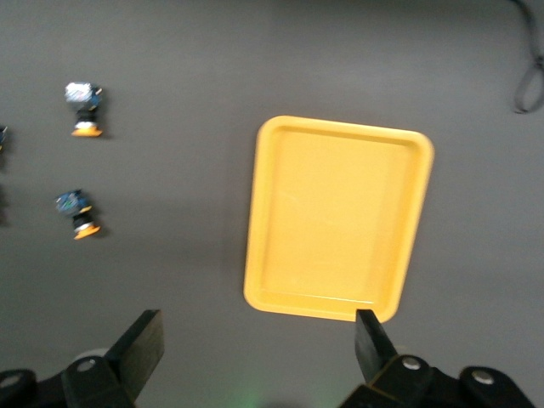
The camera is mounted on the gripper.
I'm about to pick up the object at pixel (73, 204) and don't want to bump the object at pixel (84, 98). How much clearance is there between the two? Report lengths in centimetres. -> 9.3
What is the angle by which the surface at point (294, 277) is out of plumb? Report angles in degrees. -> 89
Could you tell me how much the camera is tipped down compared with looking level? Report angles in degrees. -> 75
